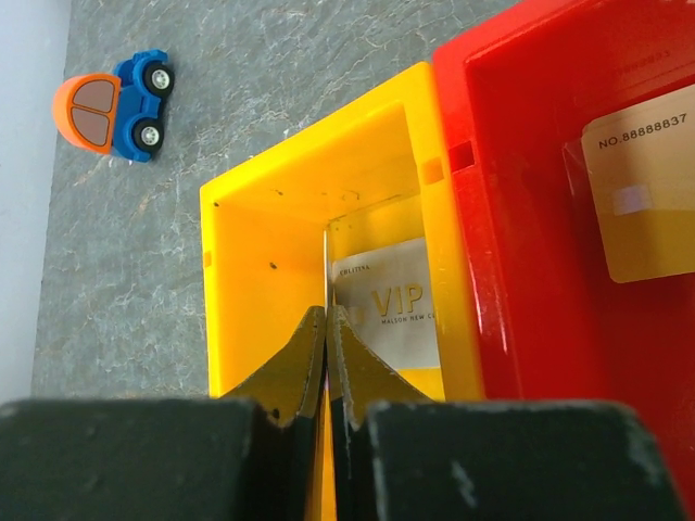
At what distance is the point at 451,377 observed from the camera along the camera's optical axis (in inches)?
4.87

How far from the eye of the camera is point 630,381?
0.532ft

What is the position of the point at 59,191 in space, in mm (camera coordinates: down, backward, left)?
(-86, -571, 361)

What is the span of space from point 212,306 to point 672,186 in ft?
0.564

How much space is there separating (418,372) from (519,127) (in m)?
0.112

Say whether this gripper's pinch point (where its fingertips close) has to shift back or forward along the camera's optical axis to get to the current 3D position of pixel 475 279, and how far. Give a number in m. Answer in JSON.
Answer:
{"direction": "back", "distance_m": 0.026}

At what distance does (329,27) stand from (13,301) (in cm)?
59.1

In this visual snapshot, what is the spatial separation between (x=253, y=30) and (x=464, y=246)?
275 mm

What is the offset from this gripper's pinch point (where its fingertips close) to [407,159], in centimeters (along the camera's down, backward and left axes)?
(-5.7, -3.2, -2.9)

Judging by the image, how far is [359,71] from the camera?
0.260 metres

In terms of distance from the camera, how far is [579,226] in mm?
173

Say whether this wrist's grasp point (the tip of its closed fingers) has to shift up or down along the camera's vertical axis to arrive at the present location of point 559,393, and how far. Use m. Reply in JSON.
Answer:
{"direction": "down", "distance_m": 0.019}

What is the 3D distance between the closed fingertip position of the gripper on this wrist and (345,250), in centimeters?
10.2

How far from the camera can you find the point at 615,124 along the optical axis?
16.2 cm

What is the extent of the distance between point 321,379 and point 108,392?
1.369 ft

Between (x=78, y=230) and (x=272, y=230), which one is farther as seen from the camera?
(x=78, y=230)

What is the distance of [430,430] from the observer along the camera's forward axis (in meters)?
0.032

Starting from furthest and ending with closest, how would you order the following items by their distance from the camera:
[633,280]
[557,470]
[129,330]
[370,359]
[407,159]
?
[129,330]
[407,159]
[633,280]
[370,359]
[557,470]

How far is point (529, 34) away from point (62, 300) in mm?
569

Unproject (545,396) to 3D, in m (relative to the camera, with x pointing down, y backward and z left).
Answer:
(0.035, -0.123, -0.051)

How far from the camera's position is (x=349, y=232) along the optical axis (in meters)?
0.248

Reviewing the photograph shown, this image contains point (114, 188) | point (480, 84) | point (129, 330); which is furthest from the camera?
point (114, 188)

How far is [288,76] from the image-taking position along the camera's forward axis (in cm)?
29.9

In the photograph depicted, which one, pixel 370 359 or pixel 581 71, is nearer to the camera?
pixel 370 359

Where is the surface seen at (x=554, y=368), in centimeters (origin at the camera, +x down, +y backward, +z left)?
(3.0, -13.0, -5.7)

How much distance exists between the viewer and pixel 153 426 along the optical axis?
3.2 cm

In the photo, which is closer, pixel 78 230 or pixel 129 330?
pixel 129 330
